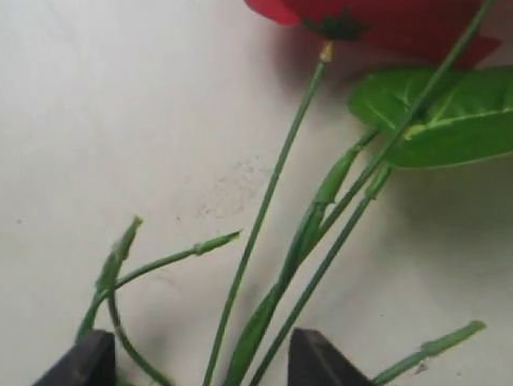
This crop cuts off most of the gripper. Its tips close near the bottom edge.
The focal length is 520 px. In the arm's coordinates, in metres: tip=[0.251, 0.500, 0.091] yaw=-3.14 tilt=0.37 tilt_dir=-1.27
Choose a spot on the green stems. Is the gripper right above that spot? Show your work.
Green stems: pixel (255, 314)
Going straight down, the gripper lands at: (226, 303)
Gap right in the picture: about 0.012 m
Gap up in the picture: about -0.003 m
Picture right, in the arm's axes = (cos(yaw), sin(yaw)) = (cos(-3.14), sin(-3.14)) = (-1.000, -0.002)
Picture up, in the arm's axes = (-sin(yaw), cos(yaw)) = (0.002, -1.000)
Move = gap right * picture right + gap up * picture up = 0.012 * (-1.000, -0.002) + (-0.003) * (0.002, -1.000) = (-0.012, 0.003) m
New position = tip + move = (0.251, 0.500) + (-0.012, 0.003) = (0.239, 0.503) m
Length of the move = sqrt((-0.012)^2 + 0.003^2) = 0.012 m
Lined up (within 0.02 m)? 0.012 < 0.02, so yes
